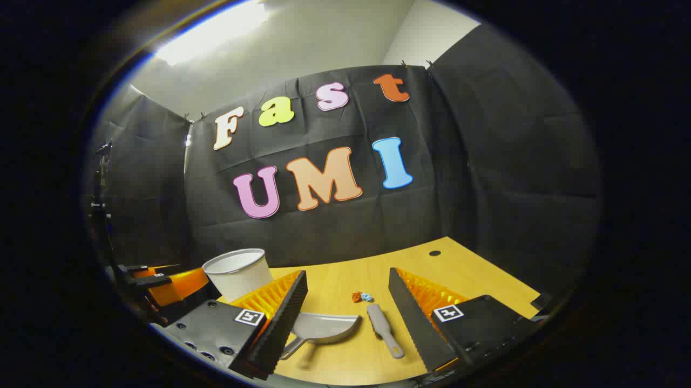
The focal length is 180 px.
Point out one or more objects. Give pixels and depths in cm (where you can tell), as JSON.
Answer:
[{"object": "dark stand", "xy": [100, 205]}, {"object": "dustpan", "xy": [324, 327], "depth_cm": 36.2}, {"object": "bin", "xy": [237, 272], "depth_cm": 32.7}, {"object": "small grey broom", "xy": [384, 323], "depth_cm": 30.9}]

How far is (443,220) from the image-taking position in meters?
0.833

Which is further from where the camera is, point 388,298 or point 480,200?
point 480,200

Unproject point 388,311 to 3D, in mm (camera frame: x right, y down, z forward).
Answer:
(130, 307, 395)

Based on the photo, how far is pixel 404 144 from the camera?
799 mm

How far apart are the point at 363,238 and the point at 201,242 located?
3.293 feet

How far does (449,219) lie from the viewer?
32.80 inches

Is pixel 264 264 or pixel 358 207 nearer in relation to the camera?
pixel 264 264

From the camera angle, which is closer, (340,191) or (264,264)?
(264,264)

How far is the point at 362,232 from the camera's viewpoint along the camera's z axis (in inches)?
33.19

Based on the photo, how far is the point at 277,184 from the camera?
83.1cm

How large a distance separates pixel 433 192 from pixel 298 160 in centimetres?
69.5

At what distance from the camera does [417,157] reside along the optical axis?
0.804m

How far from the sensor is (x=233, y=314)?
63mm

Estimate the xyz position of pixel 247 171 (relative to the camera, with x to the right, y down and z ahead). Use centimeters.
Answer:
(-49.3, -24.0, 82.9)

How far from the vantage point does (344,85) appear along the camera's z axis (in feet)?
2.538

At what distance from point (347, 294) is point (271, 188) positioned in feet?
2.138

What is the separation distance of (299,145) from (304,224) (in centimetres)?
44.6
